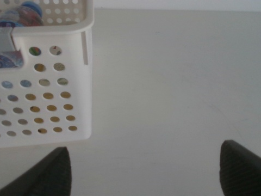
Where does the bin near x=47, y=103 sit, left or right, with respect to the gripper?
left
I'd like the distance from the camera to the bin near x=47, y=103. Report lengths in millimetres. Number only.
240
